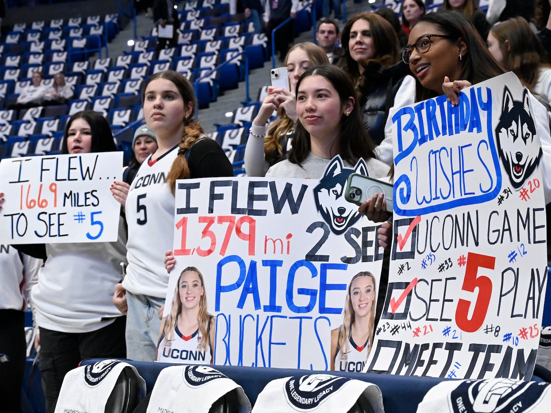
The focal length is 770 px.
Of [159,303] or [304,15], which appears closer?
[159,303]

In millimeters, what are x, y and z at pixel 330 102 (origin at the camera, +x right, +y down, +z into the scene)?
(198, -371, 2745)

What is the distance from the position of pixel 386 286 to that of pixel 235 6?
38.5 feet

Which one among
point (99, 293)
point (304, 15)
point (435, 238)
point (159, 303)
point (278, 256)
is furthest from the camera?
point (304, 15)

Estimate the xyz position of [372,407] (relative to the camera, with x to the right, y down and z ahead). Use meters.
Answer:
(0.20, 0.41, 1.57)

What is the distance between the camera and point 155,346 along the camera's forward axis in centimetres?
290

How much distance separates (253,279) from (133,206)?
0.83 meters

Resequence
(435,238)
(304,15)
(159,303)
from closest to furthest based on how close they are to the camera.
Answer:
(435,238), (159,303), (304,15)

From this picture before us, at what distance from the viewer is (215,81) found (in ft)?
36.7

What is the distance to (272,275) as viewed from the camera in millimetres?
2420

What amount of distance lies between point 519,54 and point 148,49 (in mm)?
11386

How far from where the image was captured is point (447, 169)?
2031 millimetres

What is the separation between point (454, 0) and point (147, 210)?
2765mm

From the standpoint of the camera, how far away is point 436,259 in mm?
2005

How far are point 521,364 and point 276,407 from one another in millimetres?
566

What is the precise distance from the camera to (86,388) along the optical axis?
207 cm

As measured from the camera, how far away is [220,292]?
245cm

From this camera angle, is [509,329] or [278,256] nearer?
[509,329]

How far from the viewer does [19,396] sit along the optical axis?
4137 mm

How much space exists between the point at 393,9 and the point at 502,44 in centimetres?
630

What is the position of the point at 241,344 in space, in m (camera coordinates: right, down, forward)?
(-0.10, 0.43, 2.36)

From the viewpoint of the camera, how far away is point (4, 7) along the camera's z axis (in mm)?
17140
